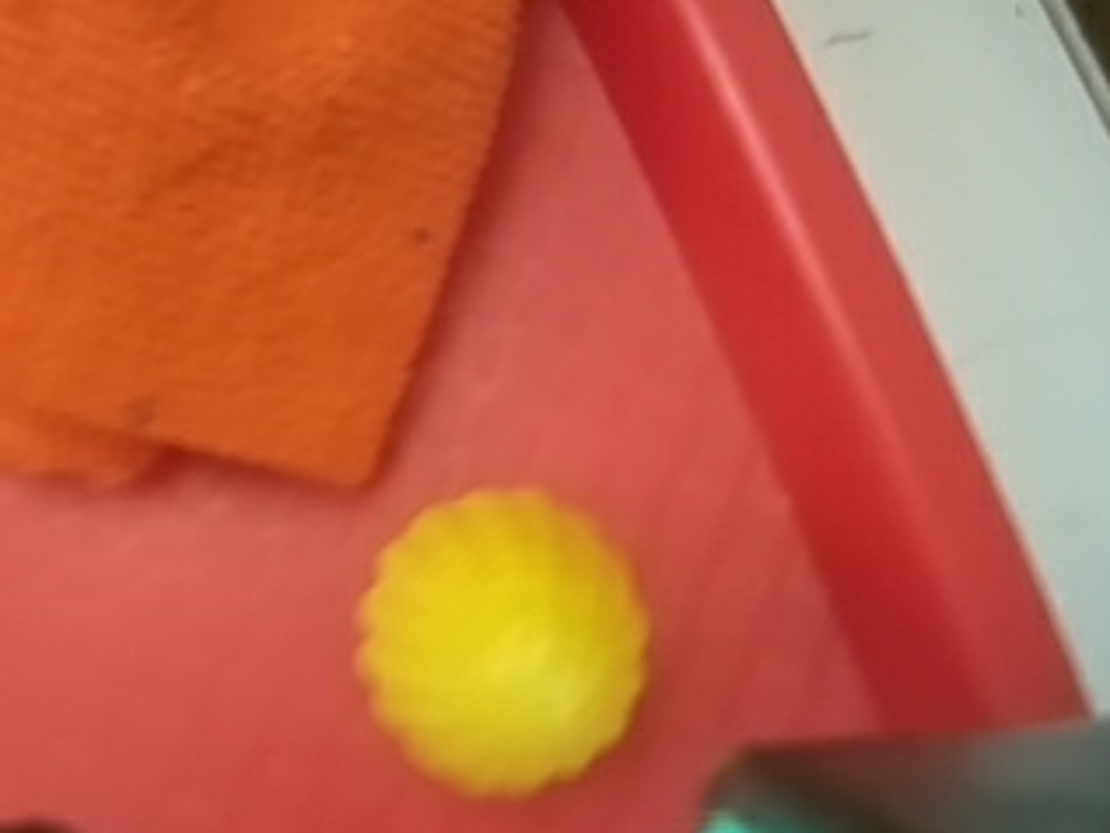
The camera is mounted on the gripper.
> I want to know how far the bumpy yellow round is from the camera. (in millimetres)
About 122 millimeters
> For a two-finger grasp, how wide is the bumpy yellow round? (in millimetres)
About 33 millimeters
